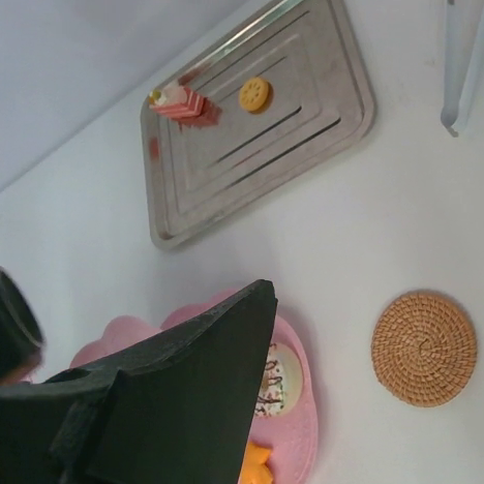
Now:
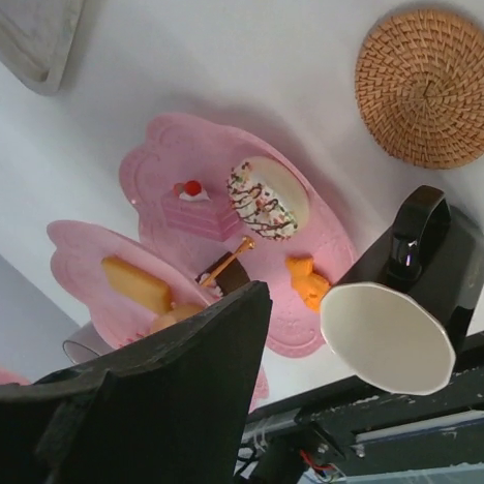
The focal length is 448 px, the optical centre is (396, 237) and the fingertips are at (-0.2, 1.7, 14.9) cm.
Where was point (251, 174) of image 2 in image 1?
[274, 352]
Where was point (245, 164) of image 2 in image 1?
[273, 344]
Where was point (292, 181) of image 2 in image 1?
[298, 371]
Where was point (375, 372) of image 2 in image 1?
out of view
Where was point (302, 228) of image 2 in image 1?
[285, 412]
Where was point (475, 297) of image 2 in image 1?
out of view
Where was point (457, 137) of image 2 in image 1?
[431, 383]
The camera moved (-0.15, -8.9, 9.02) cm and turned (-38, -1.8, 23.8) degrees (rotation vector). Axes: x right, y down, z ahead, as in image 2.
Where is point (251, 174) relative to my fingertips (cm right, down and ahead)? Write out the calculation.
In image 1: (274, 352)
Lens distortion: small
With the camera's turn undone = (274, 352) rotated by (38, 1.8, -23.8) degrees = (281, 90)
Shift in y = 90 − 174 = -84 px
Pixels from centre = 90 − 237 = -147 px
Depth = (focal length × move down − pixels from centre × move ahead) ÷ shift = (448 × (-8.9) − (-147) × 9.02) ÷ (-84) = (-3987.2 − (-1325.94)) ÷ (-84) = -2661.26 ÷ (-84) = 31.7 cm
Right of the camera = (x − centre x) × depth ÷ focal length = (251 − 396) × 31.7 ÷ 448 = -10.3 cm
Down from the camera = (y − centre y) × depth ÷ focal length = (174 − 237) × 31.7 ÷ 448 = -4.5 cm
Offset = (right, down, depth) − fingertips = (-10.3, -4.5, 31.7) − (-0.2, 1.7, 14.9) = (-10.1, -6.2, 16.8) cm
Would the fingertips close on that exact spot? no
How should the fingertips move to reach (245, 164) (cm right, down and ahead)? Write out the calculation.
In image 1: (273, 344)
Lens distortion: small
With the camera's turn undone = (273, 344) rotated by (38, 1.8, -23.8) degrees = (275, 83)
Shift in y = 83 − 164 = -81 px
Pixels from centre = 83 − 237 = -154 px
Depth = (focal length × move down − pixels from centre × move ahead) ÷ shift = (448 × (-8.9) − (-154) × 9.02) ÷ (-81) = (-3987.2 − (-1389.08)) ÷ (-81) = -2598.12 ÷ (-81) = 32.1 cm
Right of the camera = (x − centre x) × depth ÷ focal length = (245 − 396) × 32.1 ÷ 448 = -10.8 cm
Down from the camera = (y − centre y) × depth ÷ focal length = (164 − 237) × 32.1 ÷ 448 = -5.2 cm
Offset = (right, down, depth) − fingertips = (-10.8, -5.2, 32.1) − (-0.2, 1.7, 14.9) = (-10.6, -6.9, 17.2) cm
Would the fingertips close on that exact spot? no
